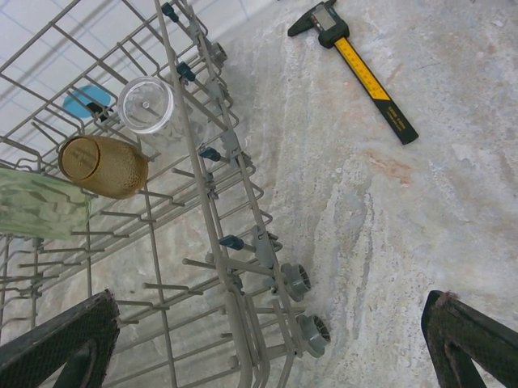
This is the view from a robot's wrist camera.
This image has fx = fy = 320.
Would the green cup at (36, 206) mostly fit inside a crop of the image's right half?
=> No.
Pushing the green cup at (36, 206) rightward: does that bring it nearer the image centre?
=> Yes.
